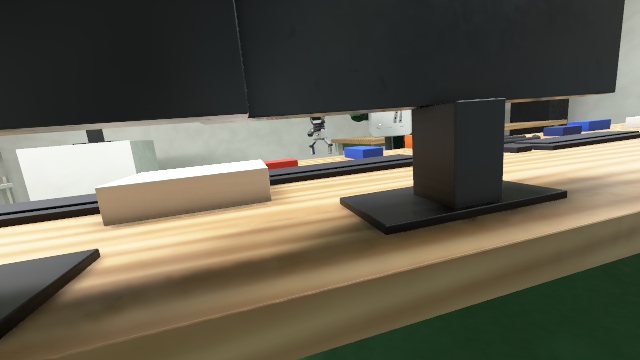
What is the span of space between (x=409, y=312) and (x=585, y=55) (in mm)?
451

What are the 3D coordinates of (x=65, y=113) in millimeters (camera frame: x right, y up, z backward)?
(-178, 46, -184)

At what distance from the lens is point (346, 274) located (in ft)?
0.668

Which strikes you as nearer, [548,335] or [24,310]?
[24,310]

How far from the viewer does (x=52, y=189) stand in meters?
2.494

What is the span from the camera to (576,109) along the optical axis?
177.11 inches

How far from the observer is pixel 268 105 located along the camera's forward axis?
0.268 meters

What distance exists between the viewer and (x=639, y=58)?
146.59 inches

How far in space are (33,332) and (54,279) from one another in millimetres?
62

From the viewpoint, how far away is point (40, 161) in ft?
7.998

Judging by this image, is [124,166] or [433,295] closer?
[433,295]

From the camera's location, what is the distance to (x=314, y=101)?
0.919ft

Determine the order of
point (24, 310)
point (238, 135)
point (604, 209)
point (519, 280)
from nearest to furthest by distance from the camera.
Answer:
point (24, 310)
point (519, 280)
point (604, 209)
point (238, 135)

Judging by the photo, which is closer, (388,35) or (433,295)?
(433,295)

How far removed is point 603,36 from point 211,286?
599 mm

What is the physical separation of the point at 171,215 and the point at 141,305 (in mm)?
254

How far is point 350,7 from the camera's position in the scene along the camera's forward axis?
276mm

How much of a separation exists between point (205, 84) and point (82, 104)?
8.3 centimetres

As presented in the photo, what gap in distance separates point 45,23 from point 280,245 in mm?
241

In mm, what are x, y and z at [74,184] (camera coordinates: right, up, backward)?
(-2366, -43, -2535)

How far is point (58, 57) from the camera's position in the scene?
0.178 metres

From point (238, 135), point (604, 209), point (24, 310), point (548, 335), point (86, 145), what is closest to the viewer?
point (24, 310)

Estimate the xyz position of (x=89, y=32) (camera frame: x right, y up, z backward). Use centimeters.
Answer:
(-15.9, 10.1, -18.1)
